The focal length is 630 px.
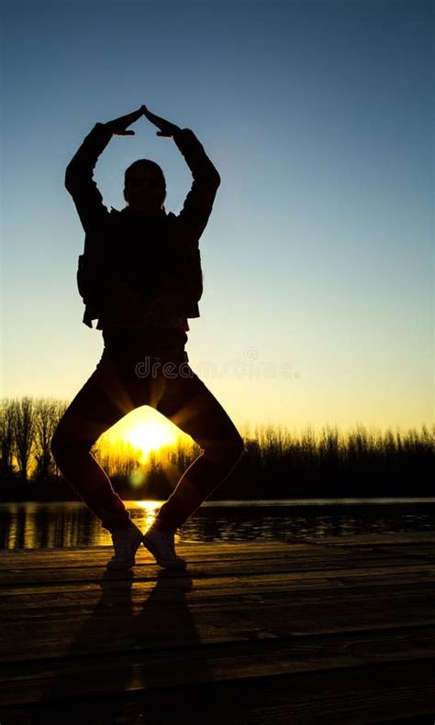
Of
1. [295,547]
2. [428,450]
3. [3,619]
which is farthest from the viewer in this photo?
[428,450]

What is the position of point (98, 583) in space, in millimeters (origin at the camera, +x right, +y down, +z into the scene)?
(-465, 865, 2471)

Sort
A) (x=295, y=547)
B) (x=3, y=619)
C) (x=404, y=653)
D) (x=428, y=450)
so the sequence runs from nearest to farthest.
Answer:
(x=404, y=653) → (x=3, y=619) → (x=295, y=547) → (x=428, y=450)

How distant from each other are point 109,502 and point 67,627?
3.61ft

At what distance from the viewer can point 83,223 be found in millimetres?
2977

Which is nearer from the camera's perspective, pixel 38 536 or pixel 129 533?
pixel 129 533

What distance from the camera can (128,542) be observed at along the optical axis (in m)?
2.92

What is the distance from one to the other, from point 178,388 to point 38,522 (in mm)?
30925

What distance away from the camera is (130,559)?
2.89m

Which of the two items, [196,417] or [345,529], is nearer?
[196,417]

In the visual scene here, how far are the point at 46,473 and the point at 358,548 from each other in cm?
5239

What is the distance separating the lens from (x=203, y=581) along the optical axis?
253 cm

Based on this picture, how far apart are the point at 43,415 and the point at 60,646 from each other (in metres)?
55.5

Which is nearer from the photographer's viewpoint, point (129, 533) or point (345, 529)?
point (129, 533)

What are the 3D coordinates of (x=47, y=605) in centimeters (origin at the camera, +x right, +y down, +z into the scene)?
(-55, 79, 205)

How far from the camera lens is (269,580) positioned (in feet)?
8.44

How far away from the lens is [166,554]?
9.55ft

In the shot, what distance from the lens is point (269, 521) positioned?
30.7 meters

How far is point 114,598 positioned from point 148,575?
52 cm

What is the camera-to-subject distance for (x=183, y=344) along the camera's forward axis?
2.86m

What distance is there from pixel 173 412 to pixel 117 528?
0.60 m

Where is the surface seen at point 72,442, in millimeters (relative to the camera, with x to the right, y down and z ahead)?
(-641, 352, 2787)

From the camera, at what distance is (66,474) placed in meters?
2.86
